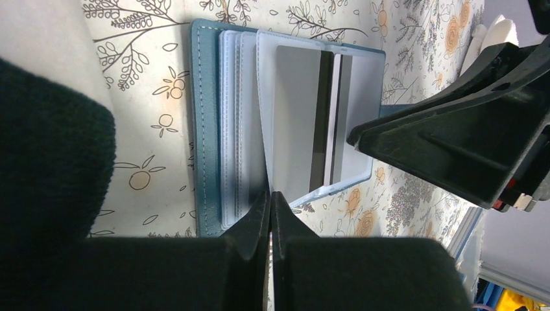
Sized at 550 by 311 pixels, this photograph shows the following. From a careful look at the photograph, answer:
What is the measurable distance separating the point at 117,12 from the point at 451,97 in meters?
0.191

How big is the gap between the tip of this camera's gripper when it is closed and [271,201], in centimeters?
2.0

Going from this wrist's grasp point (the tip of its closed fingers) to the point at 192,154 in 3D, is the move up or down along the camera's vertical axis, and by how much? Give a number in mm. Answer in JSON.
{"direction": "up", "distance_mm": 21}

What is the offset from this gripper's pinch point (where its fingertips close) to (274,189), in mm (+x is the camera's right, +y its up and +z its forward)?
(1, 1, 7)

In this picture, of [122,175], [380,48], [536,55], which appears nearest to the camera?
[122,175]

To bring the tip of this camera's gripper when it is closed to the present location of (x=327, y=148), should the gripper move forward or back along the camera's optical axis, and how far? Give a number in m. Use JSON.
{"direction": "forward", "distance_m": 0.034}

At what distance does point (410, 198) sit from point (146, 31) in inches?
12.30

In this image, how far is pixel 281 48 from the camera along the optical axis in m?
0.140

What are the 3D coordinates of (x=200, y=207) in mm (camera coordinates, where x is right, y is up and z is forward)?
(-37, -24, 137)

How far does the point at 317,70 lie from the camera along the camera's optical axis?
16.1 cm

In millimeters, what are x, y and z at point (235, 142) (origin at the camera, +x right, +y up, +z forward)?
(-20, 8, 139)

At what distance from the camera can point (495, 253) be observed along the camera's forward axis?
0.669 metres

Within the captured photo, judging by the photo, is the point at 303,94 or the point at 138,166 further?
the point at 303,94

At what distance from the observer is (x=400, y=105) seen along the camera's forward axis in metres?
0.247

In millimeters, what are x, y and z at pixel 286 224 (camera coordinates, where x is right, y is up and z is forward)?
(4, -22, 95)

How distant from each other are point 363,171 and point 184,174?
148 mm

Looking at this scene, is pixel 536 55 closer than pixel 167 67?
No

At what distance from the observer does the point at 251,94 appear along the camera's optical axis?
0.447 feet

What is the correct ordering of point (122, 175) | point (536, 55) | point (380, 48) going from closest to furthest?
point (122, 175), point (536, 55), point (380, 48)

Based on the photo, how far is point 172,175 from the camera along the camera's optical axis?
0.416 ft

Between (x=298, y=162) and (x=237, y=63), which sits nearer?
(x=237, y=63)

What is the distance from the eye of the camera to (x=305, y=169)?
0.565 feet

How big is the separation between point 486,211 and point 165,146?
0.724 m

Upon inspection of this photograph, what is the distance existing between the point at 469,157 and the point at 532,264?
2.281 ft

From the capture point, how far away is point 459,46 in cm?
33.4

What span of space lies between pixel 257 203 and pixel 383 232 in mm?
215

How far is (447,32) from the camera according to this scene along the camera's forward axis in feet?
0.996
